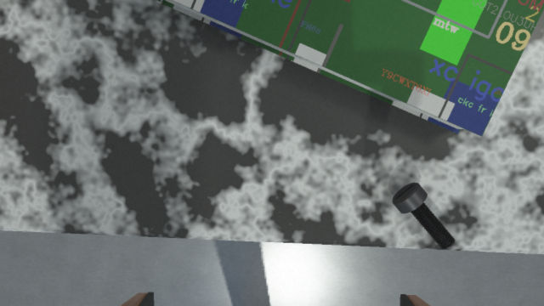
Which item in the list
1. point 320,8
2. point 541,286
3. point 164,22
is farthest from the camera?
point 541,286

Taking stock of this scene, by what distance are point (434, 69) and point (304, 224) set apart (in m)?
0.093

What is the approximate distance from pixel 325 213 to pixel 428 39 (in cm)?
9.2

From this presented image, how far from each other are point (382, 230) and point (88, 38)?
0.558 ft

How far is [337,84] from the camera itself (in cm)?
19.5

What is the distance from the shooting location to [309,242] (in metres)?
0.204

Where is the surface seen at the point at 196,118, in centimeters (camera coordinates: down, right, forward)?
(-1.7, -3.6, 19.8)

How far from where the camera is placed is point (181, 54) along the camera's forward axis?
0.641 ft

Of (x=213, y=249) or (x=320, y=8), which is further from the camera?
(x=213, y=249)

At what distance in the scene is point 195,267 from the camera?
1047 millimetres

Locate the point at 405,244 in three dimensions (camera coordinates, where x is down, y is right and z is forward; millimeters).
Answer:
(45, 66, 202)

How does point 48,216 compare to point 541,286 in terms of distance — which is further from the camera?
point 541,286

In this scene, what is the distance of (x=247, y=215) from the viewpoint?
20.2 centimetres

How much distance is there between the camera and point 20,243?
3.443ft

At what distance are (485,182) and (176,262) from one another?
955mm

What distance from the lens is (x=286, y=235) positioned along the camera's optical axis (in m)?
0.202

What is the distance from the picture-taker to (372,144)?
19.8 cm

